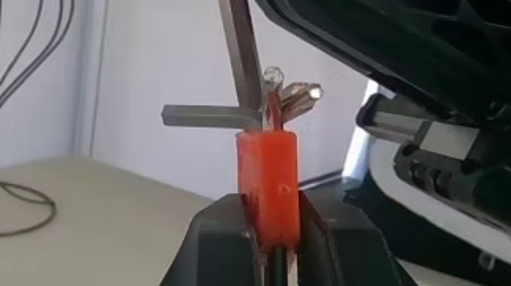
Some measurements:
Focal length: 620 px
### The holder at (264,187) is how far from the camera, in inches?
Approximately 3.6 inches.

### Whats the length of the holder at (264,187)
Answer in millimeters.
It measures roughly 17 millimeters.

